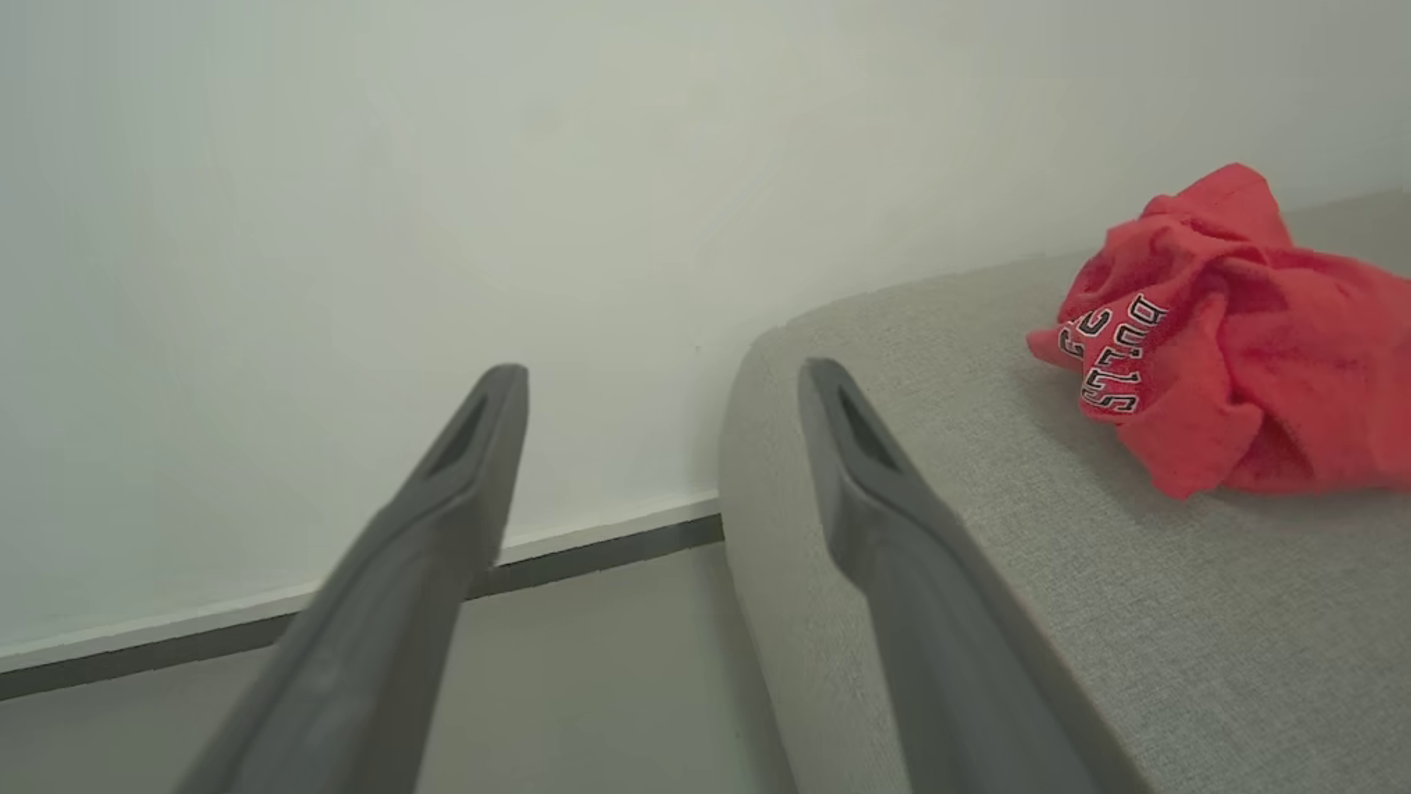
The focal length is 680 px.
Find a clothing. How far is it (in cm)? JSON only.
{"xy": [1293, 377], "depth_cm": 25.2}
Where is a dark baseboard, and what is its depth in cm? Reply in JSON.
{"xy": [239, 638], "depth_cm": 70.2}
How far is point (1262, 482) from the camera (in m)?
0.27
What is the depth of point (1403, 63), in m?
0.65
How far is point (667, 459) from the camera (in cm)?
70.8
